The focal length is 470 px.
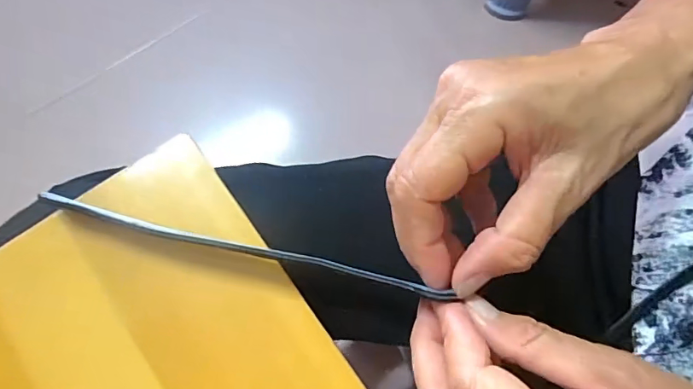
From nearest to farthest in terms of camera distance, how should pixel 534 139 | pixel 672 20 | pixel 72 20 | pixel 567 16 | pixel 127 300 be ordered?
1. pixel 534 139
2. pixel 672 20
3. pixel 127 300
4. pixel 567 16
5. pixel 72 20

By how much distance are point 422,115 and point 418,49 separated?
0.531 ft

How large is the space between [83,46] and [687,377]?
1.169 metres

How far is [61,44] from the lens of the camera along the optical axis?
1015 millimetres

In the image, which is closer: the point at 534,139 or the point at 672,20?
the point at 534,139

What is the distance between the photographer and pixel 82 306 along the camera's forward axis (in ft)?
0.764

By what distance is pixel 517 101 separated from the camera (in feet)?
0.543

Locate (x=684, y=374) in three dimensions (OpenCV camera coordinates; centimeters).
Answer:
(15.2, 8.1, 21.4)

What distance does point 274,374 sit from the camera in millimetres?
221

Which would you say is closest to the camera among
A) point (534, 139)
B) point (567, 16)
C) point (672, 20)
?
point (534, 139)

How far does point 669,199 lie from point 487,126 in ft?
0.473

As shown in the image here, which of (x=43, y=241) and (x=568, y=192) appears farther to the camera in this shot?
(x=43, y=241)

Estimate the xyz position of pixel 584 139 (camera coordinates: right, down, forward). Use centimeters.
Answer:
(8.5, -2.0, 17.1)

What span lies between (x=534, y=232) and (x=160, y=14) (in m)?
1.047

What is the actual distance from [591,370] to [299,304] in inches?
4.89

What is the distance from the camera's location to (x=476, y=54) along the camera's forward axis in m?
1.034

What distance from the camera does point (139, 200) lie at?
23.9 cm

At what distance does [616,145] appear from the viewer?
173mm

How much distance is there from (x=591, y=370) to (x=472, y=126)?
9.6 centimetres

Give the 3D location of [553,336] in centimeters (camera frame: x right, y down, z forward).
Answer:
(7.8, 5.3, 17.8)

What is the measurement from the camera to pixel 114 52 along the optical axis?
3.501 ft

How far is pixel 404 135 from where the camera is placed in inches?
44.89
